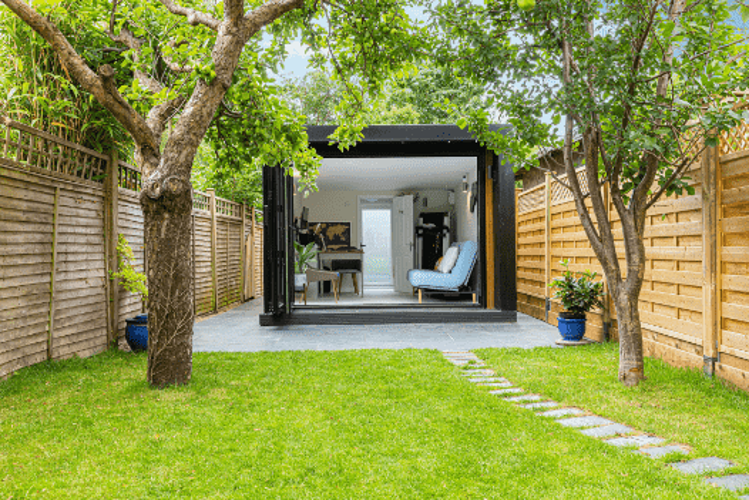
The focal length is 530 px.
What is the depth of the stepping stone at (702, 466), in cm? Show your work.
Edge pixels: (676, 469), (729, 461)
Actual size ≈ 22.1 cm
Size in pixels = sqrt((729 - 676)^2 + (469 - 461)^2) = 54 px
Depth = focal length * actual size / size in pixels = 530 * 22.1 / 54 = 216.9 cm
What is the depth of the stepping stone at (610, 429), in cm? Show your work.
Edge pixels: (580, 430), (633, 430)
Actual size ≈ 26.4 cm
Size in pixels = 633 - 580 = 53 px
Depth = focal length * actual size / size in pixels = 530 * 26.4 / 53 = 264.0 cm
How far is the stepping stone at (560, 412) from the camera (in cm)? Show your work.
Edge pixels: (540, 415), (580, 409)
Actual size ≈ 22.6 cm
Size in pixels = sqrt((580 - 540)^2 + (415 - 409)^2) = 40 px
Depth = focal length * actual size / size in pixels = 530 * 22.6 / 40 = 299.4 cm
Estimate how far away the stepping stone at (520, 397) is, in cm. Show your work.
Edge pixels: (504, 399), (540, 396)
Actual size ≈ 22.1 cm
Size in pixels = sqrt((540 - 504)^2 + (399 - 396)^2) = 36 px
Depth = focal length * actual size / size in pixels = 530 * 22.1 / 36 = 325.4 cm
